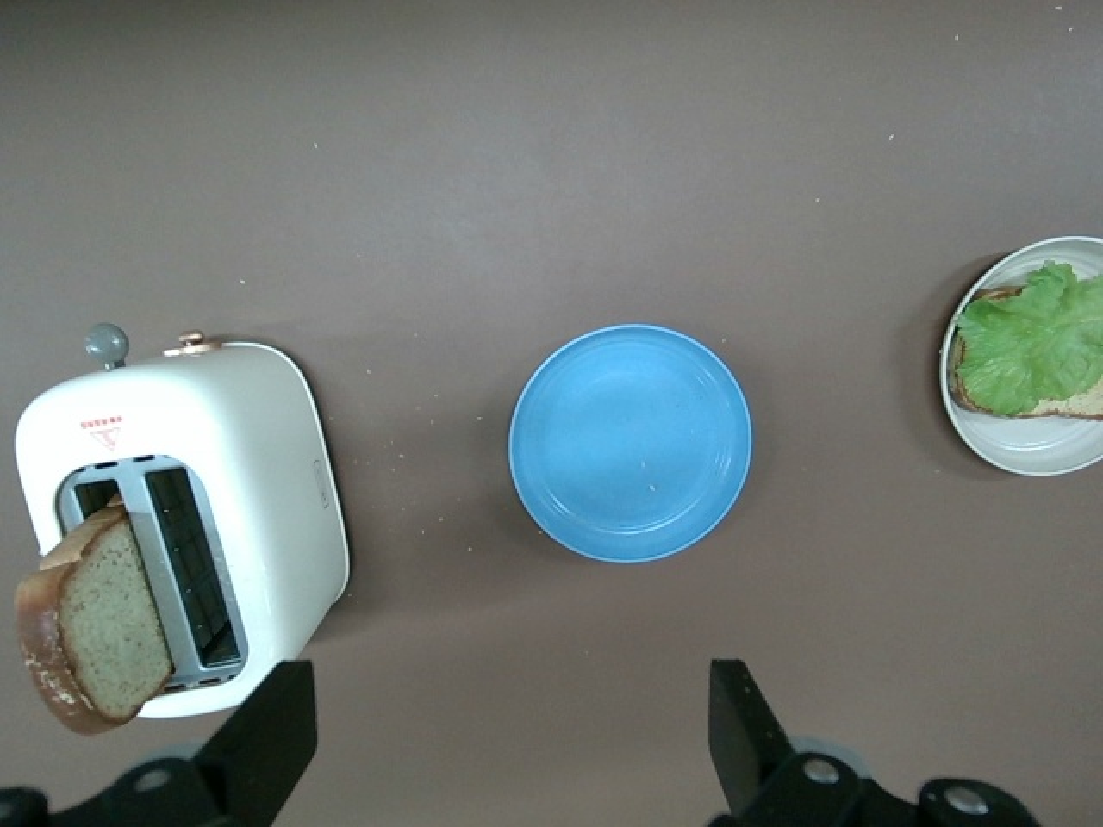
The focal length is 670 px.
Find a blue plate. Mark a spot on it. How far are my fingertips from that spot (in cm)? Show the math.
Where the fingertips would meet: pixel (515, 672), depth: about 16.4 cm
Blue plate: pixel (629, 445), depth: about 55.8 cm
Ahead = object depth - fingertip depth = 55.8 - 16.4 = 39.4 cm
Right of the fingertips: about 7.1 cm
Down from the fingertips: about -4.1 cm
Total distance = sqrt(ahead^2 + right^2 + down^2) = sqrt(39.4^2 + 7.1^2 + (-4.1)^2) = 40.2 cm
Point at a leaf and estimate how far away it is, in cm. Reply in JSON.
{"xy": [1043, 338], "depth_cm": 52.9}
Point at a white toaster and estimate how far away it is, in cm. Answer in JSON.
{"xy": [223, 467], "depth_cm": 39.2}
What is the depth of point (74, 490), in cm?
39.1
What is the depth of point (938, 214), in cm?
54.1
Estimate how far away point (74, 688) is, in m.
0.34
